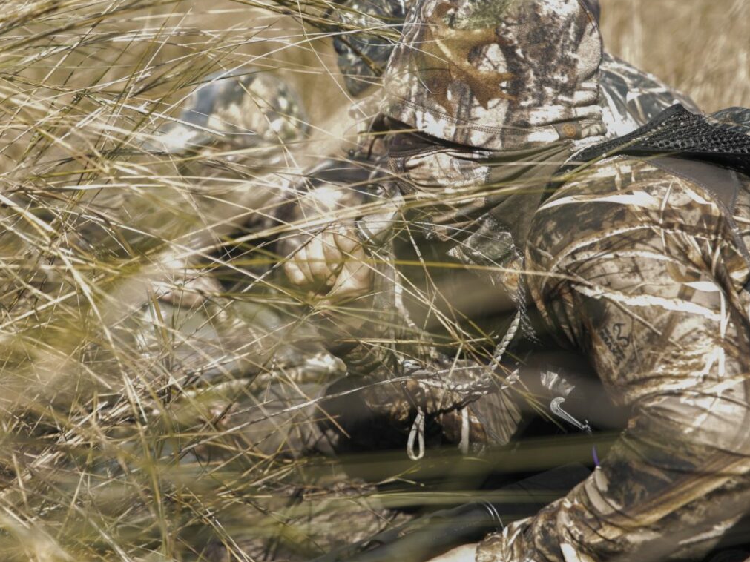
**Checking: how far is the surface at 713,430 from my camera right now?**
100.7cm

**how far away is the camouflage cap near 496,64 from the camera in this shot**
117.4cm

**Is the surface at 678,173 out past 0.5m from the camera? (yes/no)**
yes

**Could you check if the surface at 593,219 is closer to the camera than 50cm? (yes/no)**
no

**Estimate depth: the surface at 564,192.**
112.2cm

